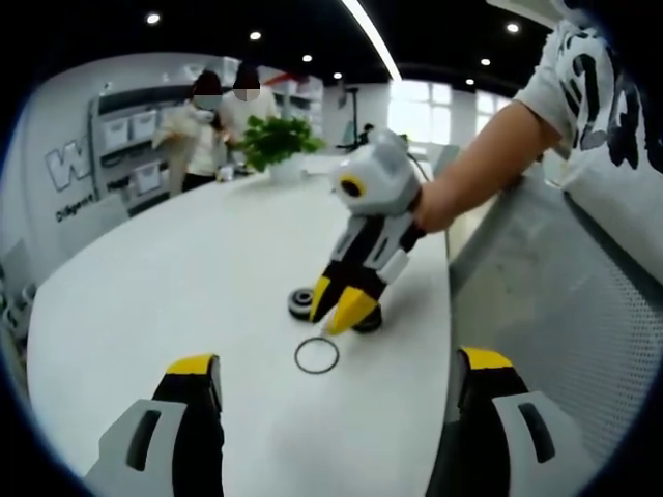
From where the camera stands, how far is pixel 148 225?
0.569 metres

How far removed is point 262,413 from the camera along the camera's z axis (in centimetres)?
14.6

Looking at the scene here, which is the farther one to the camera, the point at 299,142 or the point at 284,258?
the point at 299,142

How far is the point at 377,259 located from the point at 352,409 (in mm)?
137

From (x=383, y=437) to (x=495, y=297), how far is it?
216mm

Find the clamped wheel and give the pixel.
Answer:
[365, 322]

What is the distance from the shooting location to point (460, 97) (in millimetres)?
3344

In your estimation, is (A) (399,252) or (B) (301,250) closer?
(A) (399,252)

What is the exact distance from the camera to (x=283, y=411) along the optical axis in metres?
0.150

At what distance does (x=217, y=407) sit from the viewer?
6.9cm

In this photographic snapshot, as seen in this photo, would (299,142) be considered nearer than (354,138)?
Yes

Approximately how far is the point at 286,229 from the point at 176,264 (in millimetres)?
248

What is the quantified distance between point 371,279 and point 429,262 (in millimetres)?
197

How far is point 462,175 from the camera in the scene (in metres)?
0.225

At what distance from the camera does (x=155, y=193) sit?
1.614 m

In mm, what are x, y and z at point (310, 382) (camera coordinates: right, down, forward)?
(-23, 117, 178)

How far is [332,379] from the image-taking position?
0.593 ft

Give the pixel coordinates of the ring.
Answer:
[316, 356]

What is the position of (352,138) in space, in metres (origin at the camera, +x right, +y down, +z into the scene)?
(0.171, -1.179, 2.001)
